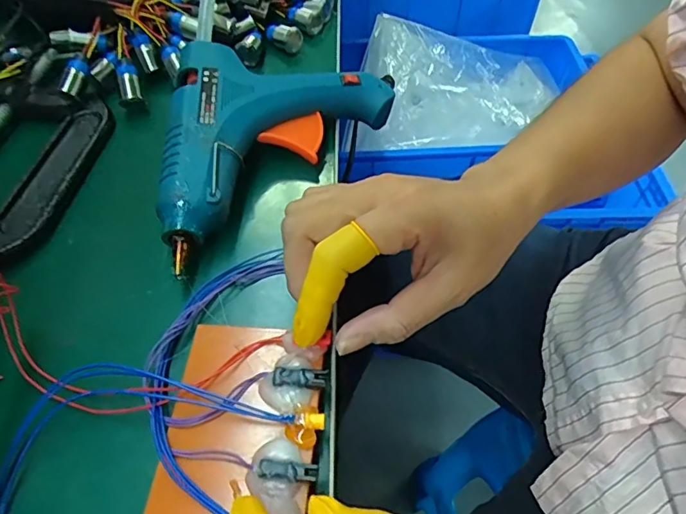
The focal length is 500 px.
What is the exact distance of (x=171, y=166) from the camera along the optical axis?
31.2 cm

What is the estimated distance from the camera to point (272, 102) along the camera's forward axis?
0.349 metres

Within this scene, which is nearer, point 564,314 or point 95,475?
point 95,475

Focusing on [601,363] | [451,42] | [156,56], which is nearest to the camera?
[601,363]

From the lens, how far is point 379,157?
2.295 ft

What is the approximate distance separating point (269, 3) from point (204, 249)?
273 mm

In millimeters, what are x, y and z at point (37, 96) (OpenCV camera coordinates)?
(-245, -129, 404)

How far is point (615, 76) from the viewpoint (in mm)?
372

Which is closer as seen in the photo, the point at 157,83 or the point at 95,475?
the point at 95,475

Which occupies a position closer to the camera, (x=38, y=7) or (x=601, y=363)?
(x=601, y=363)

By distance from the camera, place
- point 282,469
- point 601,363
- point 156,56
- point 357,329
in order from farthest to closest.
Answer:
point 156,56
point 601,363
point 357,329
point 282,469

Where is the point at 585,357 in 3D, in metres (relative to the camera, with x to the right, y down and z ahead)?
(0.176, 0.073, 0.366)

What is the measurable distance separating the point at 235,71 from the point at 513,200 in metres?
0.213

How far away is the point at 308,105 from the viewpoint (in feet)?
1.189

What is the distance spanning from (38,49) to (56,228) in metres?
0.196

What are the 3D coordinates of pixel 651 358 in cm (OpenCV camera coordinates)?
(19.4, 6.4, 31.6)

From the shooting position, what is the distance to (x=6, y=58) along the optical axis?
0.409 meters

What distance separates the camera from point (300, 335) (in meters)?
0.243

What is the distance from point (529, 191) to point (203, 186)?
19.3 centimetres

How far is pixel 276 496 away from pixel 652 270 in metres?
0.282

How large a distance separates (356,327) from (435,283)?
0.045 metres

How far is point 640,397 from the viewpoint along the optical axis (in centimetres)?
31.4

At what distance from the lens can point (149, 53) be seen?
16.35 inches
